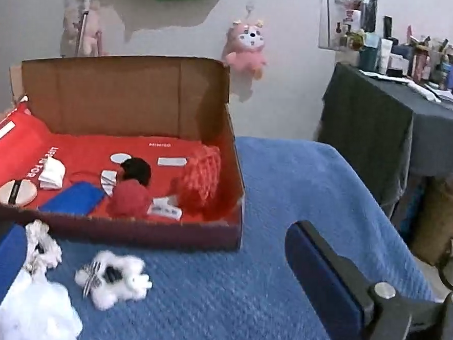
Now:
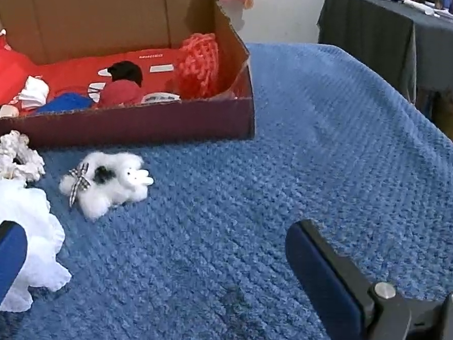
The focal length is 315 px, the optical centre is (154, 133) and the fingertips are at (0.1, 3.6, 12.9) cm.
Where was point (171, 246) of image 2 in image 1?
out of view
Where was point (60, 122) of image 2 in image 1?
[78, 223]
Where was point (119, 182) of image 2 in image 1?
[125, 284]
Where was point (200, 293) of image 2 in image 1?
out of view
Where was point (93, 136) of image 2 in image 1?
[104, 235]
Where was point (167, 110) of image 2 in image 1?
[169, 228]
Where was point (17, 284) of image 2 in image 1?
out of view
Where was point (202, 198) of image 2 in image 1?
[189, 303]
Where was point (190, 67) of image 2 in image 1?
[193, 182]
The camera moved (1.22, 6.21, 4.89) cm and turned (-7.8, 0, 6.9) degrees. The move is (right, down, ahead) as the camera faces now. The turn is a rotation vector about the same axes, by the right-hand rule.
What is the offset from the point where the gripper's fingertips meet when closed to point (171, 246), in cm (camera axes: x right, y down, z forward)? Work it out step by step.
Same point in image 1: out of view, so can't triangulate
Depth ≈ 17.2 cm
Right of the camera ≈ 0.9 cm
Down from the camera ≈ 6.4 cm
Offset = (right, down, depth) - fingertips = (0.9, 6.4, 17.2) - (0.1, 3.6, 12.9) = (0.8, 2.8, 4.3) cm
Between the fingers? no
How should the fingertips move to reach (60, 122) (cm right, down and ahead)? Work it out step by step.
Same point in image 1: (78, 223)
Lens distortion: too large to triangulate
Depth ≈ 24.7 cm
Right of the camera ≈ -7.6 cm
Down from the camera ≈ -0.9 cm
Offset = (right, down, depth) - fingertips = (-7.6, -0.9, 24.7) - (0.1, 3.6, 12.9) = (-7.7, -4.5, 11.8) cm
Between the fingers? no
